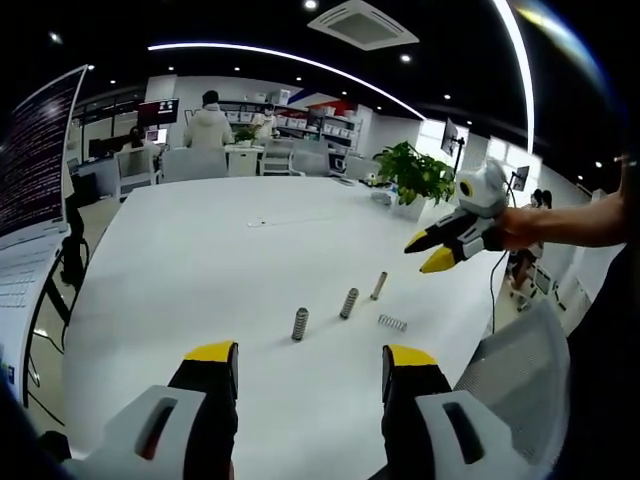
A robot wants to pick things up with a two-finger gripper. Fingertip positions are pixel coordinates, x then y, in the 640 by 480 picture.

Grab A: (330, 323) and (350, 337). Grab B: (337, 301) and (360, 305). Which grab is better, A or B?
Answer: B

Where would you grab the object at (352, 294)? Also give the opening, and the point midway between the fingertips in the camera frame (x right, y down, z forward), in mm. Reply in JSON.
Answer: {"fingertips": [[345, 294], [355, 316]], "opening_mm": 48, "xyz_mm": [55, 86, 318]}

